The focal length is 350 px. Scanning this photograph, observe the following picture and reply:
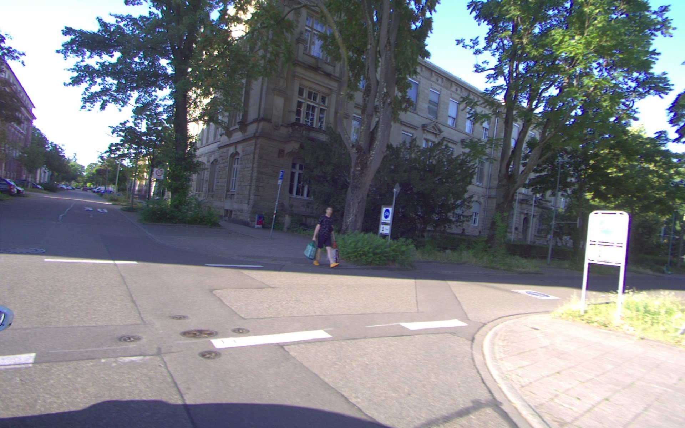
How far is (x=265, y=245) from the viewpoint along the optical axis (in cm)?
1456

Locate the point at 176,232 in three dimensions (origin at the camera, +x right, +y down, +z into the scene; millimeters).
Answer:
(-7592, 405, 15945)

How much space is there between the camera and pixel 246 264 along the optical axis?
32.1ft

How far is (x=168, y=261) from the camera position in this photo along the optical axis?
8.48 meters

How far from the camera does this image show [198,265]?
334 inches

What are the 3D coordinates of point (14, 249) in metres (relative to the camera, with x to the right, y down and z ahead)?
(-7.03, 0.52, 7.50)

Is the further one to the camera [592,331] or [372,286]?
[372,286]

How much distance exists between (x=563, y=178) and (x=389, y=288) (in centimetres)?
2289

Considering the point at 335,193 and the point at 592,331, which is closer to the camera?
the point at 592,331

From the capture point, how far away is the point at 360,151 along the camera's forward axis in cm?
1455

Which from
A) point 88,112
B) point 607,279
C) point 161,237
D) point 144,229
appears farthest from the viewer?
point 607,279

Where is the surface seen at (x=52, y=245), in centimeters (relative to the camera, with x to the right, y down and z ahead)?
(-703, 52, 851)

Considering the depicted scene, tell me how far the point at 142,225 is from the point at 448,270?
1522 centimetres

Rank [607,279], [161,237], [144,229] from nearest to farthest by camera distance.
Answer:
[161,237] → [144,229] → [607,279]

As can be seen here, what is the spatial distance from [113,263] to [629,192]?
29819mm

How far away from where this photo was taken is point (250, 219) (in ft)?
76.3

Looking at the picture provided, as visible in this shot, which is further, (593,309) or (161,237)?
(161,237)

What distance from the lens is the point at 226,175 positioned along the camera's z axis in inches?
1111

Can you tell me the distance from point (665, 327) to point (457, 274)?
750 centimetres

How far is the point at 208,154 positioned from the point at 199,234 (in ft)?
71.1

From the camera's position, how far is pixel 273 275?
851 cm

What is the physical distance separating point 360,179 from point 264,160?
11313 millimetres

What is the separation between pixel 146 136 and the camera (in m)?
28.0
